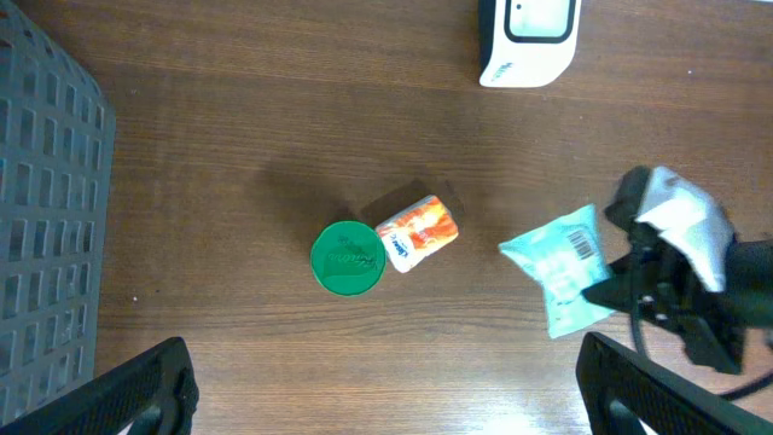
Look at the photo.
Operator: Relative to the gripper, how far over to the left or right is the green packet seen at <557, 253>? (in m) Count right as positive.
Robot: 0.15
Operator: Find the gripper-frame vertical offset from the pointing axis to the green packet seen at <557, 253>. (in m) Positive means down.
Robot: 0.10
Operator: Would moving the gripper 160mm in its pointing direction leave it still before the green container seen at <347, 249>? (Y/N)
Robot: Y
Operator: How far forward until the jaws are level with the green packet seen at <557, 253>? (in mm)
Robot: 220
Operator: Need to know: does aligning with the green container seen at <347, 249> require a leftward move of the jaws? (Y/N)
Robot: Y
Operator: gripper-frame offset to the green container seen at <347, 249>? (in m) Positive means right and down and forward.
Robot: -0.03, 0.10, 0.22
